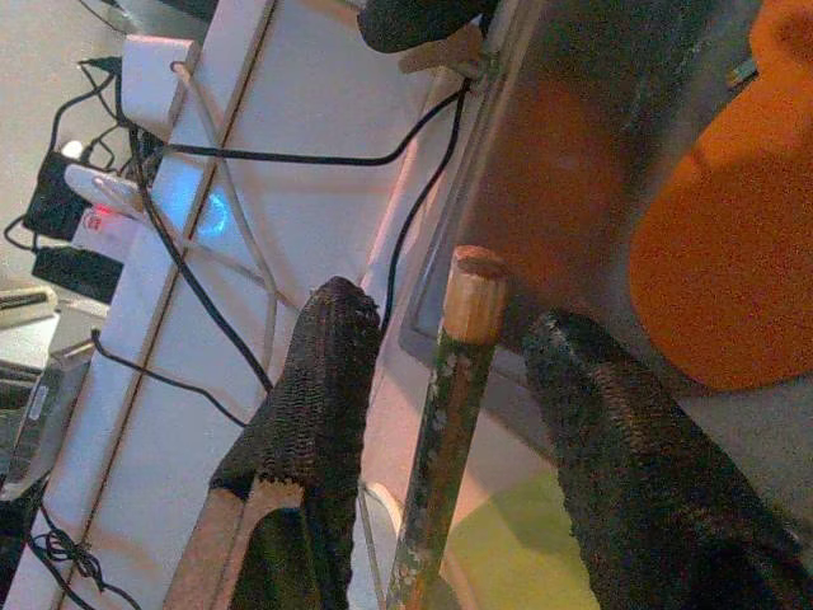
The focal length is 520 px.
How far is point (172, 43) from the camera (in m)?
0.407
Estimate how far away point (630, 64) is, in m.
0.460
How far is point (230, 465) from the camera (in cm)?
6.3
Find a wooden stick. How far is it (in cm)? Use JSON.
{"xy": [478, 278], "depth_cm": 8.6}
